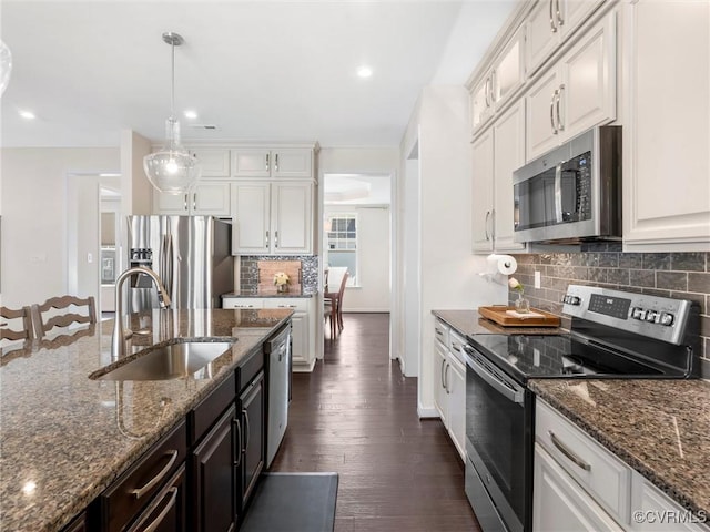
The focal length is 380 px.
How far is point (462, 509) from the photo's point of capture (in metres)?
1.92

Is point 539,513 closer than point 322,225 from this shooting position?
Yes

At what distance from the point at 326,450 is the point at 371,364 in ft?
6.75

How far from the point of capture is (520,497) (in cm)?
130

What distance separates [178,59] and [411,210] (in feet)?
8.32

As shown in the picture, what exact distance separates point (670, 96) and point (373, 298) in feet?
25.8

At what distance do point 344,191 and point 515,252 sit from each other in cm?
589

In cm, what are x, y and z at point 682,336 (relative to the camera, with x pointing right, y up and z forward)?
(110, -24, 126)

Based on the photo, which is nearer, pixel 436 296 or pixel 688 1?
pixel 688 1

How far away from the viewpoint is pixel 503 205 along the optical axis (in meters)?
2.31

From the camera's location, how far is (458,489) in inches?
82.0

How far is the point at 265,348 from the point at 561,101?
188 cm

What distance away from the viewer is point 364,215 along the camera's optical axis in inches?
346

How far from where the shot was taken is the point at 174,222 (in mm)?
3895

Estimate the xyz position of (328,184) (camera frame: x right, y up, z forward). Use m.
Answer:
(-0.50, 1.56, 7.16)

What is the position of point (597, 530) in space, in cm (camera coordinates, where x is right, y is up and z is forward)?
(60, -65, 93)

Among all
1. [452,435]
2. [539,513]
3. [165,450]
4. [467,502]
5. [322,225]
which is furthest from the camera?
[322,225]

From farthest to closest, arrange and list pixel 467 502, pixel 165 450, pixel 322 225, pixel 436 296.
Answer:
1. pixel 322 225
2. pixel 436 296
3. pixel 467 502
4. pixel 165 450

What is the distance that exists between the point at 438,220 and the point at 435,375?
1207 millimetres

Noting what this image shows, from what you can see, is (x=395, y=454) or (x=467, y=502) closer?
(x=467, y=502)

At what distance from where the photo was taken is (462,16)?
2123mm

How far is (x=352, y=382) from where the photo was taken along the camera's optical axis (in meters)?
3.83

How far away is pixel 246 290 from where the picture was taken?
465 centimetres
